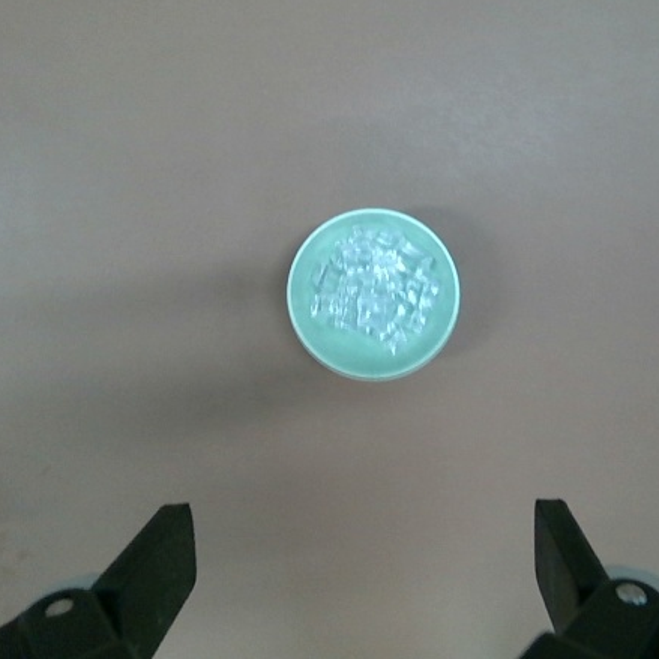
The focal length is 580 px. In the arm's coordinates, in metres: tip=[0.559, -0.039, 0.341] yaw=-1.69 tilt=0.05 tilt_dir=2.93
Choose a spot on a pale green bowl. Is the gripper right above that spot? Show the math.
Pale green bowl: pixel (355, 355)
Going straight down, the gripper lands at: (387, 307)
Gap right in the picture ≈ -0.027 m
Gap up in the picture ≈ -0.038 m
Picture right, in the arm's axes = (cos(yaw), sin(yaw)) = (cos(-1.69), sin(-1.69)) = (-0.119, -0.993)
Picture up, in the arm's axes = (-sin(yaw), cos(yaw)) = (0.993, -0.119)
Move = gap right × picture right + gap up × picture up = -0.027 × (-0.119, -0.993) + (-0.038) × (0.993, -0.119) = (-0.035, 0.031) m
New position = tip + move = (0.559, -0.039) + (-0.035, 0.031) = (0.524, -0.008) m
Length of the move = √((-0.035)² + 0.031²) = 0.047 m
Lined up (within 0.02 m)? 0.047 ≥ 0.02, so no
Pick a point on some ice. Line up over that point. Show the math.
Ice: pixel (377, 284)
Going straight down, the gripper lands at: (387, 307)
Gap right in the picture ≈ -0.007 m
Gap up in the picture ≈ 0.019 m
Picture right, in the arm's axes = (cos(yaw), sin(yaw)) = (cos(-1.69), sin(-1.69)) = (-0.119, -0.993)
Picture up, in the arm's axes = (-sin(yaw), cos(yaw)) = (0.993, -0.119)
Move = gap right × picture right + gap up × picture up = -0.007 × (-0.119, -0.993) + 0.019 × (0.993, -0.119) = (0.020, 0.005) m
New position = tip + move = (0.559, -0.039) + (0.020, 0.005) = (0.579, -0.034) m
Length of the move = √(0.020² + 0.005²) = 0.021 m
Lined up before the move (within 0.02 m)? 0.021 ≥ 0.02, so no
